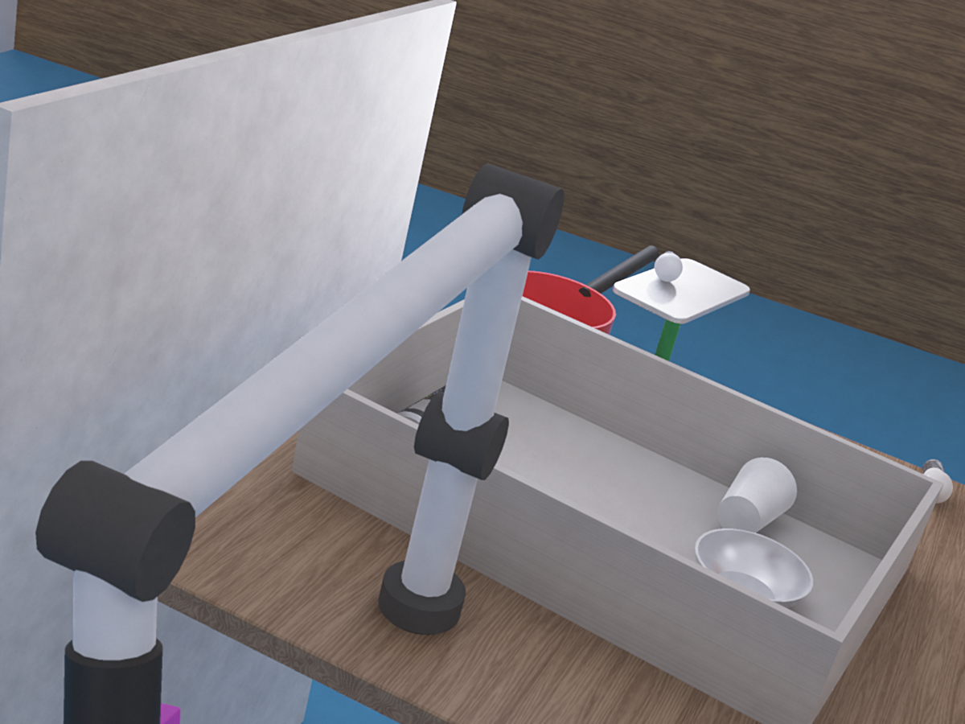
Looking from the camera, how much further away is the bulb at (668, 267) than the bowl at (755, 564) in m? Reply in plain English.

Relative to the camera, the bulb at (668, 267) is deeper than the bowl at (755, 564) by 0.26 meters.

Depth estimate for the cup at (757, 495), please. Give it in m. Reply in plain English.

Measured from the camera, the cup at (757, 495) is 1.59 meters away.

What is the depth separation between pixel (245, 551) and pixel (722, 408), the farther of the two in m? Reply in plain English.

Along the optical axis, pixel (722, 408) is offset behind pixel (245, 551) by 0.30 meters.

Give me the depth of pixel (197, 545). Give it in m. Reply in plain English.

Pixel (197, 545) has a depth from the camera of 1.38 meters.

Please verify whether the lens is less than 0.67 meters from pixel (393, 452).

no

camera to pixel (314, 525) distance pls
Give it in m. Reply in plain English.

The depth of pixel (314, 525) is 1.46 meters.

